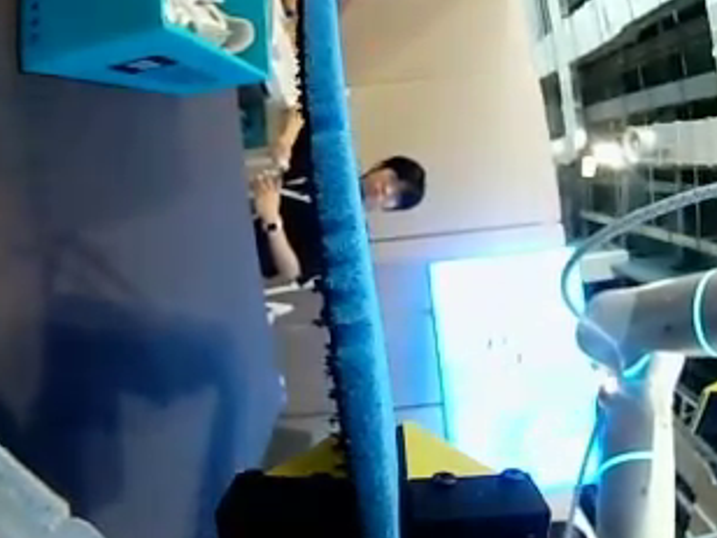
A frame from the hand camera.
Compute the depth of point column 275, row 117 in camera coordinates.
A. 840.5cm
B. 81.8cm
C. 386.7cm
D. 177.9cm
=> D
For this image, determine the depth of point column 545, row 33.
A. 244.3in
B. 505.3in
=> A
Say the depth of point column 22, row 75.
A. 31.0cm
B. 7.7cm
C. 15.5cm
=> A
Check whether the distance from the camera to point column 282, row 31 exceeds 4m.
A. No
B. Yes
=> A
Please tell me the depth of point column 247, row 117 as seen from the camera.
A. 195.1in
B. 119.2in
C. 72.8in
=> C
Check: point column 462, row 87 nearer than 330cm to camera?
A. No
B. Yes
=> B
